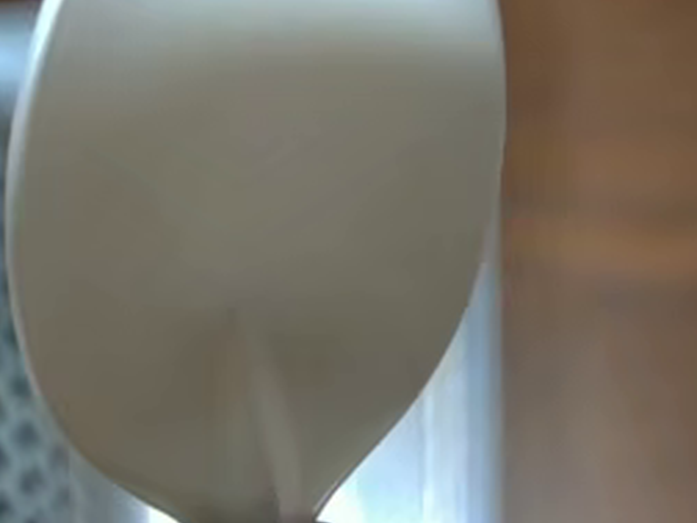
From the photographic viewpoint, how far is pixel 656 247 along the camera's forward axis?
25.3 centimetres

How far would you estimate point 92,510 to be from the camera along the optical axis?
26.1 centimetres

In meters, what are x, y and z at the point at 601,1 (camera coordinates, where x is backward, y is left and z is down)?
(-0.244, -0.065, -0.068)

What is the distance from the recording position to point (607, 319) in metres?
0.26

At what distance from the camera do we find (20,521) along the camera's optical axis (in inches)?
9.09

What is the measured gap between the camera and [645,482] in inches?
10.36

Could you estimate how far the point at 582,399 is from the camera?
0.26 m

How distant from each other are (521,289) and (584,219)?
0.03 meters

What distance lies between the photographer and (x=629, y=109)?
24.8cm

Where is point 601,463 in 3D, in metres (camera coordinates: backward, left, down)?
(-0.263, -0.070, 0.057)

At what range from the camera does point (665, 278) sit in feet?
0.83

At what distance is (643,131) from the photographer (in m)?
0.25

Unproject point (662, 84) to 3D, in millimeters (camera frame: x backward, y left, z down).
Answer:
(-247, -81, -46)
